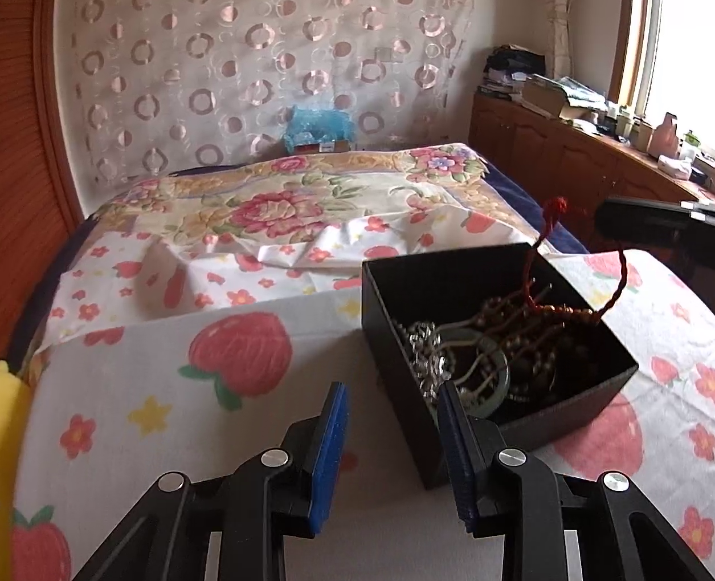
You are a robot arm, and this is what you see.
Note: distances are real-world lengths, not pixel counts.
What's the as-the-crow-flies distance from the point at (x=392, y=67) to the point at (x=338, y=198)? Roughly is fine. Tell me briefly. They're about 119 centimeters apart.
Depth estimate for the point at (x=187, y=423), please. Roughly is fine. Tell me briefly. The camera is 19 centimeters from the point at (x=187, y=423).
What is the distance between the camera and the point at (x=392, y=67)? Roughly is fine. Tell me briefly. That's 168 centimeters.
Estimate depth: the point at (x=552, y=23). Roughly is fine. Tell me briefly. I'd say 133 centimeters.
The point at (x=221, y=368) or the point at (x=212, y=96), farther from camera? Tell me briefly. The point at (x=212, y=96) is the more distant one.
How far off is the point at (x=338, y=198) from whoever took this picture? Roughly is fine. Tell me briefly. Around 104 centimeters.
Looking at this photo, what's the depth of the point at (x=385, y=59)? Roughly is fine. Tell me briefly. Its depth is about 164 centimeters.
From the point at (x=187, y=423), how far is the point at (x=221, y=368)? Roughly is fine. Tell me briefly. Somewhere around 5 centimeters.
